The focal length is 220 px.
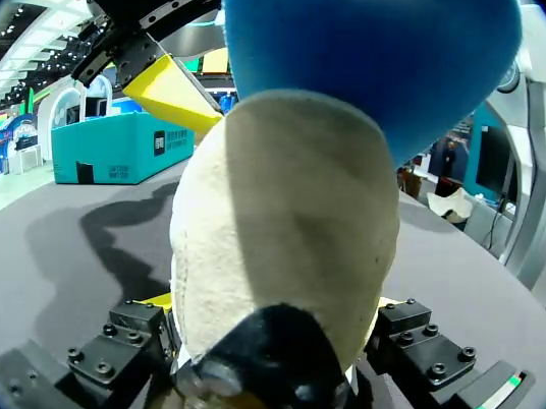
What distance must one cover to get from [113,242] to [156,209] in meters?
0.094

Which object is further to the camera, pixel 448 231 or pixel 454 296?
pixel 448 231

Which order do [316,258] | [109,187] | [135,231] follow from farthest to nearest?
[109,187] → [135,231] → [316,258]

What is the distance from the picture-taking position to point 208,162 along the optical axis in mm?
48

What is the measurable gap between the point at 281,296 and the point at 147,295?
0.134m

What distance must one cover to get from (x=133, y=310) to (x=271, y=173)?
2.73 inches

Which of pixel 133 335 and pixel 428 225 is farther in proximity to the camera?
pixel 428 225

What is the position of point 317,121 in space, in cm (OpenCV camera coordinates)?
(1.0, -1.8, 4.4)

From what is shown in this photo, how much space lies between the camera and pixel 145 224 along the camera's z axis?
0.223 m

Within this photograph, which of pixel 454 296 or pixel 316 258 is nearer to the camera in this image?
pixel 316 258

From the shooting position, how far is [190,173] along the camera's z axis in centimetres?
5.1

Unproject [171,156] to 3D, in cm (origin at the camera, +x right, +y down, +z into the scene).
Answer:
(-26.4, -12.8, 51.0)

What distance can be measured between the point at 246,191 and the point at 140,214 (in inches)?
10.39

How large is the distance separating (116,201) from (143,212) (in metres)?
0.078

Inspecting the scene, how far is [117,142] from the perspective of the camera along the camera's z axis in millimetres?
322

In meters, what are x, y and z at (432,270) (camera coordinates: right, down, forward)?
(0.170, 0.068, 0.176)

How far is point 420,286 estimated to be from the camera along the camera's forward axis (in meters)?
0.153

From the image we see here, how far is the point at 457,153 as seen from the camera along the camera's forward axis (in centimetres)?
318.0

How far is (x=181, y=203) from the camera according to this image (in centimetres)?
5.0

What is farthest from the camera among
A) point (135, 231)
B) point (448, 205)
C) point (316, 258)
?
point (448, 205)

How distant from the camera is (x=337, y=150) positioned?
0.045 m

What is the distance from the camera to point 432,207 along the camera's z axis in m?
1.676

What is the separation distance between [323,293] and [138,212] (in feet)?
0.929
